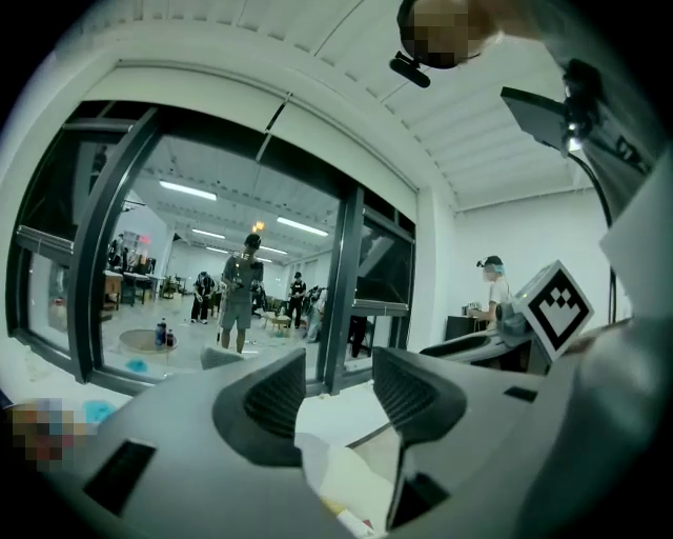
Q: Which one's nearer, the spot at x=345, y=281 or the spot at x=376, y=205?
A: spot at x=345, y=281
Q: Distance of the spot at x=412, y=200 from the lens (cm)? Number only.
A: 172
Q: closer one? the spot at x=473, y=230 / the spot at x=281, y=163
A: spot at x=281, y=163
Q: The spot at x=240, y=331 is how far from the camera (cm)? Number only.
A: 190
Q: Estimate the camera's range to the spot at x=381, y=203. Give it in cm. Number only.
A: 150
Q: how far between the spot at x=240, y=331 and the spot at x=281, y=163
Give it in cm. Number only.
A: 205
